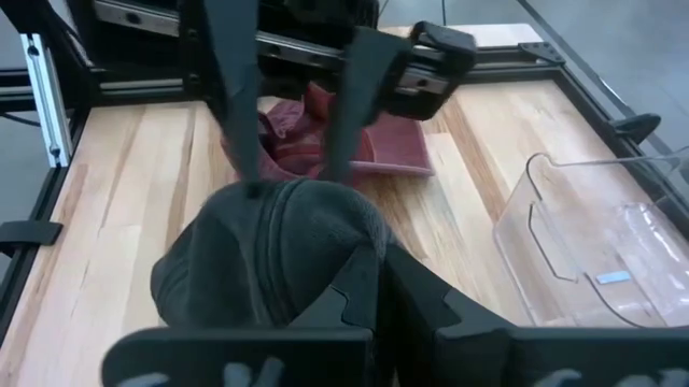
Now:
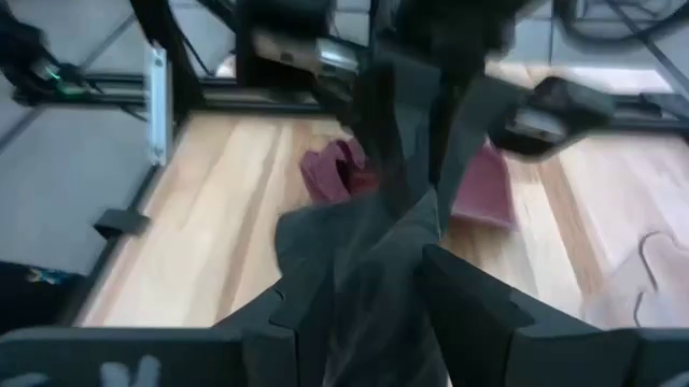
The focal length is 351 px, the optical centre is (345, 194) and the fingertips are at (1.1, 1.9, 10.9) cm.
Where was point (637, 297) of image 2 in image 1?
[529, 209]
